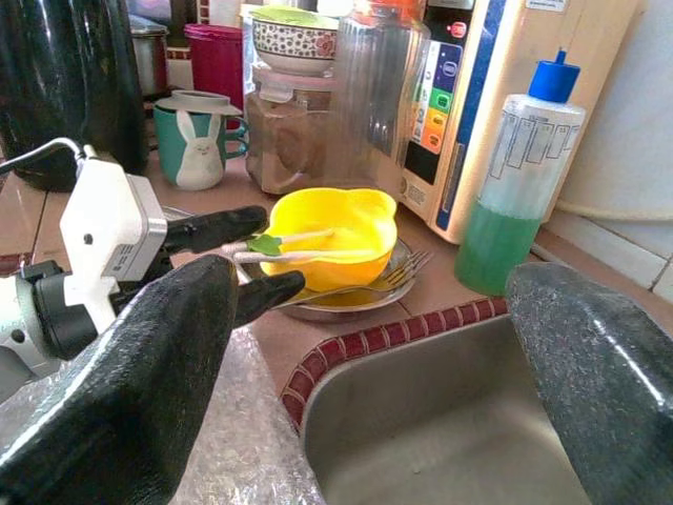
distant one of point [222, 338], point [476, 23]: point [476, 23]
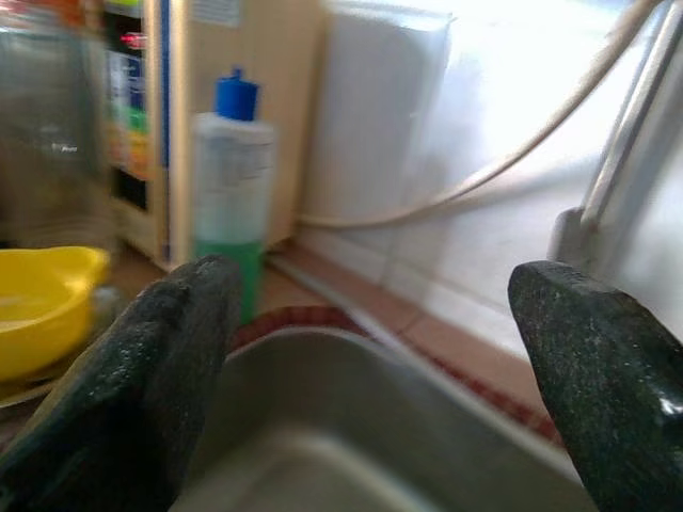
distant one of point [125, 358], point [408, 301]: point [408, 301]
